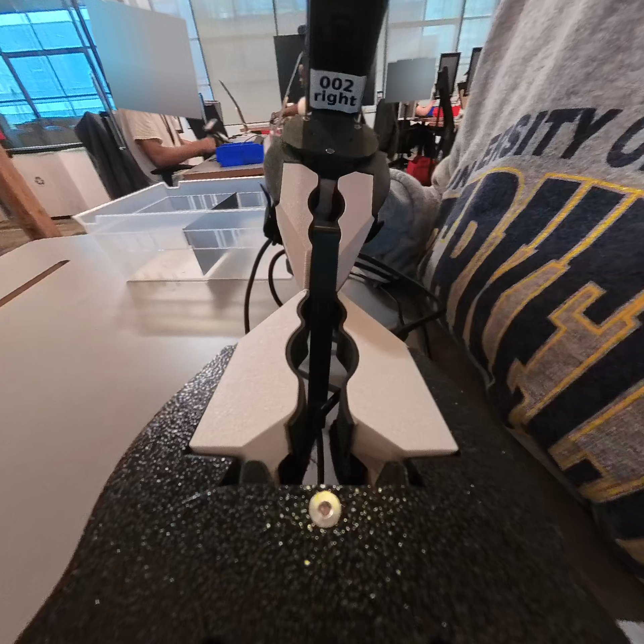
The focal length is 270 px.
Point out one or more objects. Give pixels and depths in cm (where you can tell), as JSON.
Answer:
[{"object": "thin black hub", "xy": [322, 348], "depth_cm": 12.9}, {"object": "clear divided tray", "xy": [157, 223]}, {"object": "white printed label", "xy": [336, 91], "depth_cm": 19.5}, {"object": "desk", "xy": [104, 348], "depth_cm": 29.7}]

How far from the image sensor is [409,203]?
29.7cm

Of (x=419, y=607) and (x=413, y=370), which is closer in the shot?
(x=419, y=607)

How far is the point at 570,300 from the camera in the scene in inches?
5.04

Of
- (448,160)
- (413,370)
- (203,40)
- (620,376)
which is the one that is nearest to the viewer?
(413,370)

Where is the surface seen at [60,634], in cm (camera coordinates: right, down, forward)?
(-3.8, 4.5, 3.9)

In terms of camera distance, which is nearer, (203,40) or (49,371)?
(49,371)

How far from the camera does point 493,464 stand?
6.1cm

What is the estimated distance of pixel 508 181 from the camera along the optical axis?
179 mm

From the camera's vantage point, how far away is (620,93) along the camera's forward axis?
0.425ft

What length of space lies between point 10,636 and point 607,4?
0.433 metres

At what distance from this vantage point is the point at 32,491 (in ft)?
0.600

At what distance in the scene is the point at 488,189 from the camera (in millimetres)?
194

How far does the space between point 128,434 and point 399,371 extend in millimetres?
230

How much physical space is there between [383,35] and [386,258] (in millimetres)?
6655

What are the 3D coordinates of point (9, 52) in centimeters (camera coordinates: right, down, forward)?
(-412.8, -356.1, 356.6)

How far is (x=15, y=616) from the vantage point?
0.445ft

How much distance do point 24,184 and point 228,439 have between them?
4028mm
